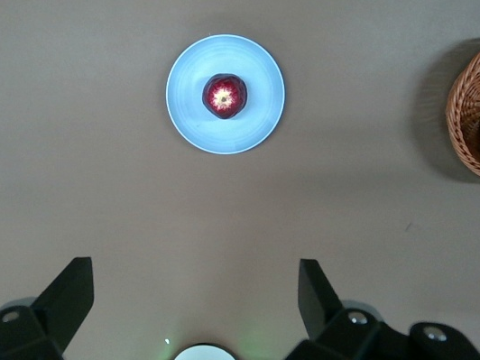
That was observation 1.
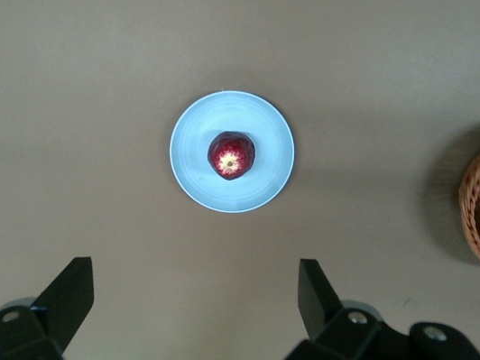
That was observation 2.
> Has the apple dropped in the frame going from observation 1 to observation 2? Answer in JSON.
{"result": "yes"}
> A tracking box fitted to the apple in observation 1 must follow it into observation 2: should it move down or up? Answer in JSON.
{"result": "down"}
